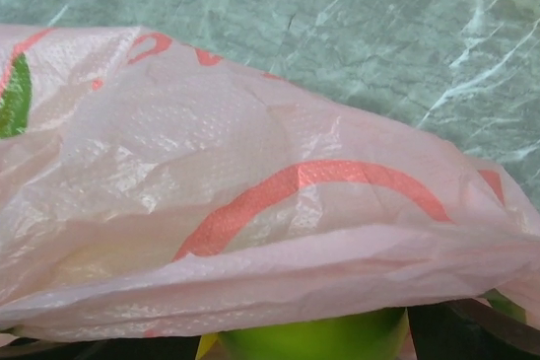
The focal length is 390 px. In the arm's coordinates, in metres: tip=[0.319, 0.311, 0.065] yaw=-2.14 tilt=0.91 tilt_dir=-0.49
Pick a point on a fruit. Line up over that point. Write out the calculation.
Fruit: pixel (312, 351)
Spot straight below the gripper: (306, 274)
Gap right in the picture ≈ 0.007 m
Gap up in the picture ≈ -0.018 m
Picture right, in the arm's axes = (cos(yaw), sin(yaw)) = (cos(-2.14), sin(-2.14)) = (-0.539, -0.842)
Picture up, in the arm's axes = (-sin(yaw), cos(yaw)) = (0.842, -0.539)
Move = gap right * picture right + gap up * picture up = 0.007 * (-0.539, -0.842) + (-0.018) * (0.842, -0.539) = (-0.019, 0.004) m
Target = tip + move = (0.319, 0.311) + (-0.019, 0.004) = (0.300, 0.315) m
Length of the move = sqrt((-0.019)^2 + 0.004^2) = 0.019 m
Lined up already (within 0.02 m)? 0.019 < 0.02, so yes
